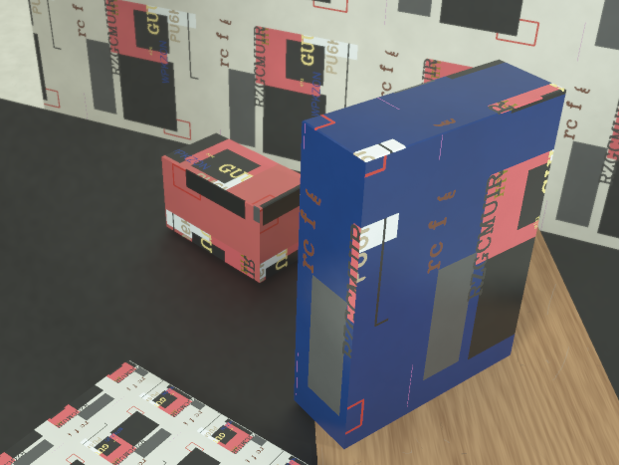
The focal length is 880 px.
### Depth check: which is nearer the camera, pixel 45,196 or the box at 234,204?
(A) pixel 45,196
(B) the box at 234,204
(B) the box at 234,204

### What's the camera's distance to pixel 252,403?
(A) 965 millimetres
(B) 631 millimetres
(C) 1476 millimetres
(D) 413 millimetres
(B) 631 millimetres

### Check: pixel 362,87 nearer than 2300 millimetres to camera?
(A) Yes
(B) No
(A) Yes

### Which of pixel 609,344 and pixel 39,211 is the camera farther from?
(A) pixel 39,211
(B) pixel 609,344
(A) pixel 39,211

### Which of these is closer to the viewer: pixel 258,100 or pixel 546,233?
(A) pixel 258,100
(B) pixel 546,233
(B) pixel 546,233

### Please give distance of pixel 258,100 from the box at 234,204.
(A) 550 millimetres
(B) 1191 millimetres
(A) 550 millimetres

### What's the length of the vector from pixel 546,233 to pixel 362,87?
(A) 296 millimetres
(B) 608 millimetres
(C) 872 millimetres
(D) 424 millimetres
(D) 424 millimetres

